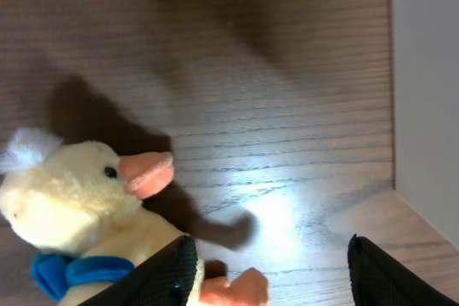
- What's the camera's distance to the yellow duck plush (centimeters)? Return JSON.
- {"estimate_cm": 10.8}
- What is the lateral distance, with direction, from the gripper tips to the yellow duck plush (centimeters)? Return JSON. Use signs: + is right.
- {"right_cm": -7.7}
